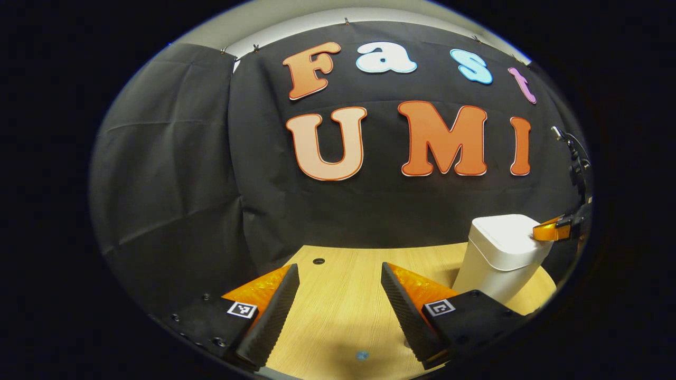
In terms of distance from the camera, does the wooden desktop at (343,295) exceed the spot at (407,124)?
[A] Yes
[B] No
[B] No
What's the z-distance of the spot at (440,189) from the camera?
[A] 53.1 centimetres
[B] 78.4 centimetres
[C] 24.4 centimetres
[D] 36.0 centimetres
[A] 53.1 centimetres
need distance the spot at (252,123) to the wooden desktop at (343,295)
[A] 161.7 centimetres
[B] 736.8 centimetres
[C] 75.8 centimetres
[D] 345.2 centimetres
[C] 75.8 centimetres
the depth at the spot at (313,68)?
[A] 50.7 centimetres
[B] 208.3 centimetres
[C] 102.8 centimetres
[A] 50.7 centimetres
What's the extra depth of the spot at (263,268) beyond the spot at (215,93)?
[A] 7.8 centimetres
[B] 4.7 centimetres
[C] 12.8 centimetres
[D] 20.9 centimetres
[D] 20.9 centimetres
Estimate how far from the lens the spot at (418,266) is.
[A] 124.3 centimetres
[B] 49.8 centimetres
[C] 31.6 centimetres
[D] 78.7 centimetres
[B] 49.8 centimetres
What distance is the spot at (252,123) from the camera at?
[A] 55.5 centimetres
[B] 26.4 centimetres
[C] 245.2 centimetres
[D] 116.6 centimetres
[A] 55.5 centimetres
